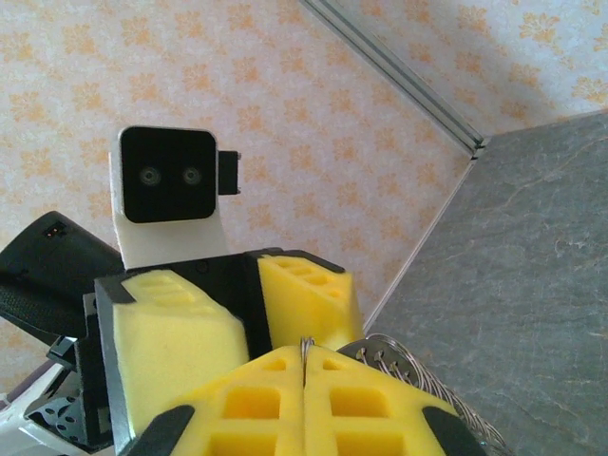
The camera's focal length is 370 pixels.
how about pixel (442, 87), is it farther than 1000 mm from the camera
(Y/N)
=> N.
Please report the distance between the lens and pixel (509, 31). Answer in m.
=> Relative to the camera, pixel (509, 31) sits at a depth of 0.529 m.
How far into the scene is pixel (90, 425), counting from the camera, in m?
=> Pixel (90, 425) lies at roughly 0.141 m from the camera.
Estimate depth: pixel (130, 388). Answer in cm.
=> From where the picture was taken, pixel (130, 388) is about 9.5 cm away.
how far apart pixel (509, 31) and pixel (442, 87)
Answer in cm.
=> The segment joining pixel (509, 31) and pixel (442, 87) has a length of 21.2 cm.
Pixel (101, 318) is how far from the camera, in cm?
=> From the lens, pixel (101, 318) is about 11.6 cm away.
